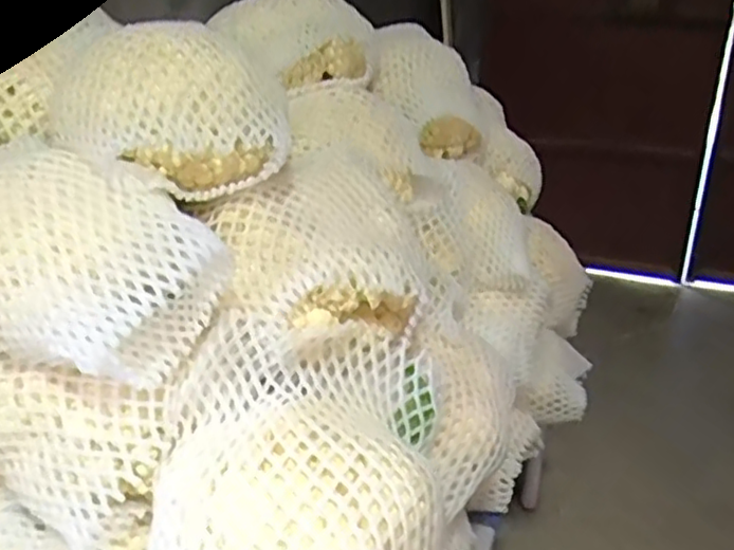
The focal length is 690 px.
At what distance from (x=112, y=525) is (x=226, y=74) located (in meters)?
0.337

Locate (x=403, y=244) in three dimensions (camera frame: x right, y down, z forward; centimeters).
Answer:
(3.0, -2.5, 57.5)

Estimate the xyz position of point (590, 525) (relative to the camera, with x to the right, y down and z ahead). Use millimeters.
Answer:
(410, 459, 1273)

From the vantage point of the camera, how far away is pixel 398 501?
1.377 feet

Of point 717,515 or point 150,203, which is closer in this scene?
point 150,203

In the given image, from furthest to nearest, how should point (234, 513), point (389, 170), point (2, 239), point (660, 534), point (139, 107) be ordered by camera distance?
point (660, 534) > point (389, 170) > point (139, 107) > point (2, 239) > point (234, 513)

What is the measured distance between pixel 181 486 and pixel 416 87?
1.946 ft

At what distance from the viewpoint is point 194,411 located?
1.563 feet

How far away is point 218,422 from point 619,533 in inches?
40.45

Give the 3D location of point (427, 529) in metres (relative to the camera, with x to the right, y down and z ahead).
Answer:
(0.037, 0.156, 0.426)

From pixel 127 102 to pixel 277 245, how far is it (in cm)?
15.1

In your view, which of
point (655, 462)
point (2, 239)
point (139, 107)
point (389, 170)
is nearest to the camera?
point (2, 239)

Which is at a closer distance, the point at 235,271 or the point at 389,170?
the point at 235,271

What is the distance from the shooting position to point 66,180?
477 millimetres

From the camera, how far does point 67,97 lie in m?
0.533

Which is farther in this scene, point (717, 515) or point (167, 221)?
point (717, 515)

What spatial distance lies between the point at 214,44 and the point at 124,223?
0.178m

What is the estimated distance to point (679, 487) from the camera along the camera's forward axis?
1.377m

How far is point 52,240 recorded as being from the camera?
0.446 metres

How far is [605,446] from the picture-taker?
1.576 metres

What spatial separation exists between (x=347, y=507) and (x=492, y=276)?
387mm

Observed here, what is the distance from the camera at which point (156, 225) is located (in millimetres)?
465

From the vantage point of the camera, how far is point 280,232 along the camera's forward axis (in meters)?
0.514
